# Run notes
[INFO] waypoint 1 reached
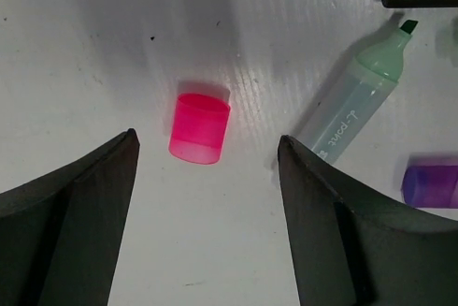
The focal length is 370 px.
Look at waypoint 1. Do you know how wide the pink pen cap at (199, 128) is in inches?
1.0 inches

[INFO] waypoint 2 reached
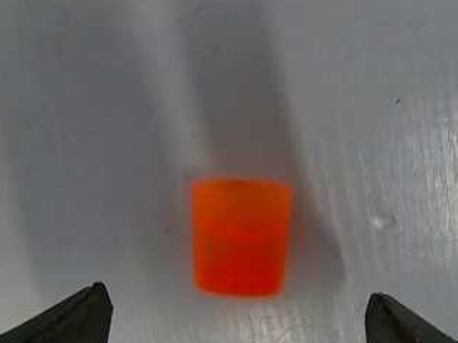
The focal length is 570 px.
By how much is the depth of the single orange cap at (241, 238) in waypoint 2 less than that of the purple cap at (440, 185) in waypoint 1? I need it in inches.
1.4 inches

